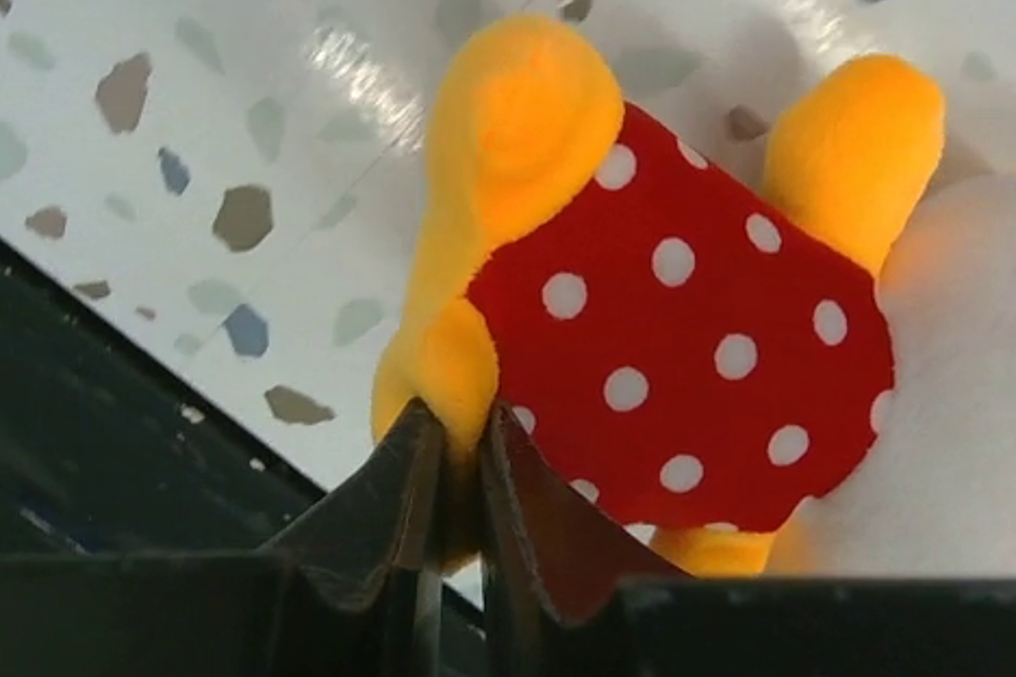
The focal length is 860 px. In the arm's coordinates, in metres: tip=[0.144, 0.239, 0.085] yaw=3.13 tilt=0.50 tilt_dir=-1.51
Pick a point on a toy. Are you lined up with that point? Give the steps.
Toy: pixel (826, 372)
Where the gripper would land: (460, 410)
Gap right in the image ≈ 0.067 m
Gap up in the image ≈ 0.003 m
Image right, in the arm's axes = (cos(yaw), sin(yaw)) = (cos(3.13), sin(3.13)) = (-1.000, 0.012)
Image up, in the arm's axes = (-sin(yaw), cos(yaw)) = (-0.012, -1.000)
Move = gap right · image right + gap up · image up = 0.067 · (-1.000, 0.012) + 0.003 · (-0.012, -1.000) = (-0.067, -0.002) m
Goal = tip + move = (0.144, 0.239) + (-0.067, -0.002) = (0.077, 0.237) m
Distance to move = √((-0.067)² + (-0.002)²) = 0.067 m
Lined up (within 0.02 m)? 0.067 ≥ 0.02, so no
